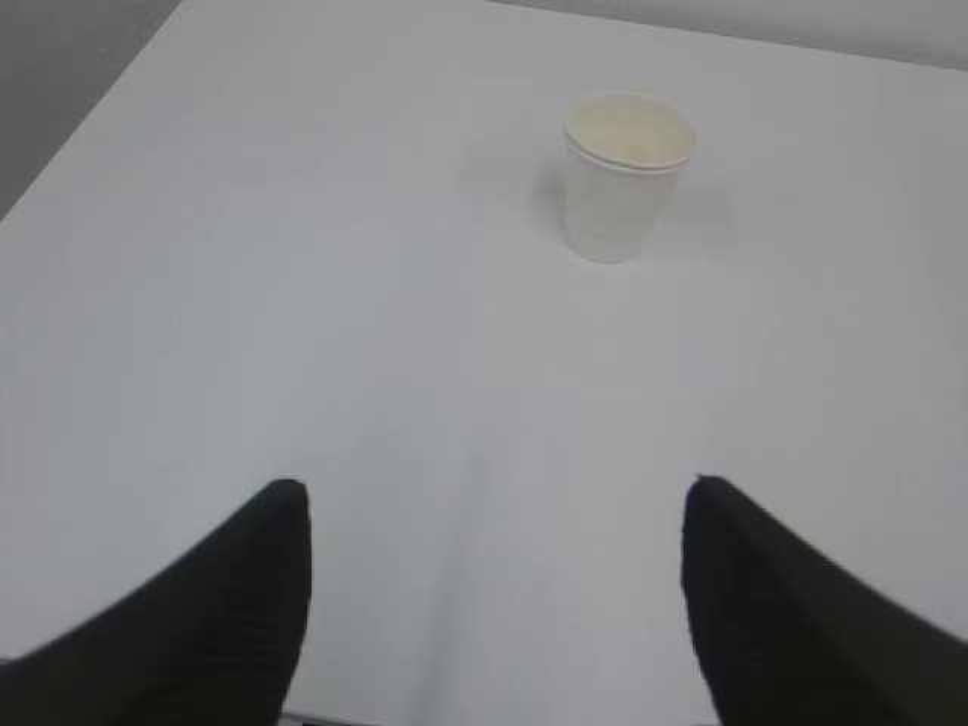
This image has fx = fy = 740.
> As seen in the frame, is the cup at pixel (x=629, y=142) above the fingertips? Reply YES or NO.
YES.
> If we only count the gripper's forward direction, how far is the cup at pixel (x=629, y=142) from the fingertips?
15.1in in the pointing direction.
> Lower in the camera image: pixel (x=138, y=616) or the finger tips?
Pixel (x=138, y=616) is lower in the camera image.
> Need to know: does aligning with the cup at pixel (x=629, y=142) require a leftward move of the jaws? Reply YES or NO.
NO
